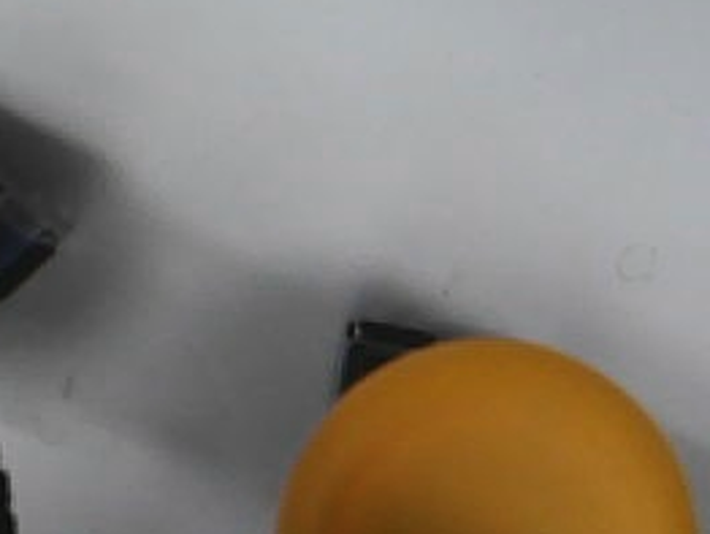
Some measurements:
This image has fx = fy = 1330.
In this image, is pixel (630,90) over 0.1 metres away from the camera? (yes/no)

yes

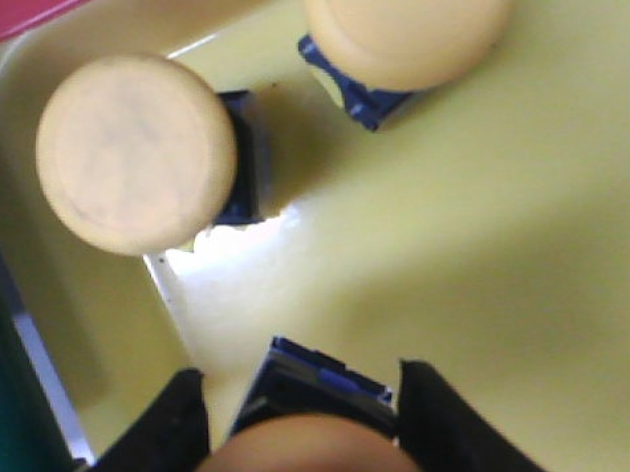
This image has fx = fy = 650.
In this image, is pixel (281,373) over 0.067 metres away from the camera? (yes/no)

yes

